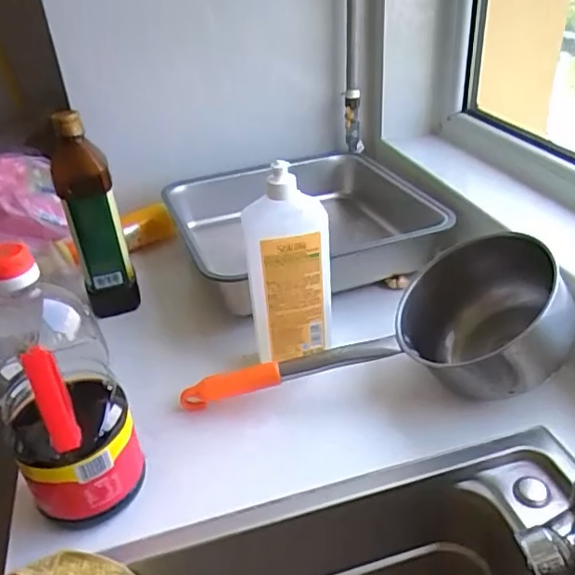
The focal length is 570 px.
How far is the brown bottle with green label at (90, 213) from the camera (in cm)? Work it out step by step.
Edges: (63, 110), (115, 316)
True size ≈ 27.7 cm
Apparent size = √((115 - 63)² + (316 - 110)²) = 212 px
Distance = focal length × true size / apparent size = 570 × 27.7 / 212 = 74.5 cm
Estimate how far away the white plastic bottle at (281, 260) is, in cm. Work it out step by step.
Edges: (275, 160), (300, 356)
True size ≈ 21.7 cm
Apparent size = √((300 - 275)² + (356 - 160)²) = 198 px
Distance = focal length × true size / apparent size = 570 × 21.7 / 198 = 62.5 cm
